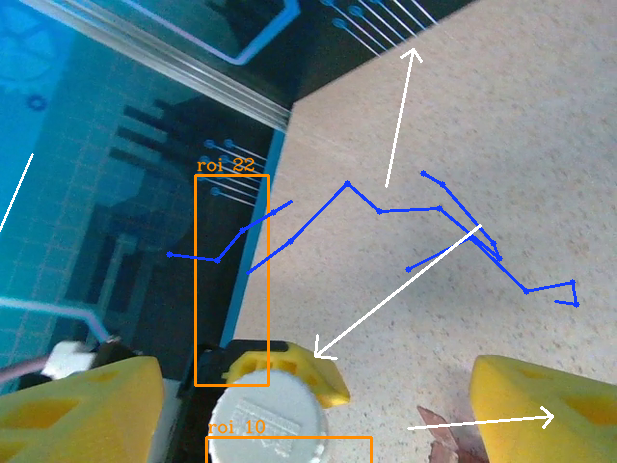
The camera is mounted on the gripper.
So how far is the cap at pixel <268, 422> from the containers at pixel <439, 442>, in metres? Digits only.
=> 0.249
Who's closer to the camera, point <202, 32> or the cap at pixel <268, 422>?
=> cap at pixel <268, 422>
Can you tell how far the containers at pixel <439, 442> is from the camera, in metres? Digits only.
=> 0.318
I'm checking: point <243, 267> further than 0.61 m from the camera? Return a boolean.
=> True
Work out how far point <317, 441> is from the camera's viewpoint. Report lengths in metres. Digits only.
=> 0.129
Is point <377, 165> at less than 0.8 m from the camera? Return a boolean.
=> True
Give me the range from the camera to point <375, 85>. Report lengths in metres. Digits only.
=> 0.588
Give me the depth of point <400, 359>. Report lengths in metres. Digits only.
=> 0.401
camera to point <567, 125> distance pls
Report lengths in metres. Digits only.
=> 0.329
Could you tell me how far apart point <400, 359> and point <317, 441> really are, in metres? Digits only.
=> 0.294
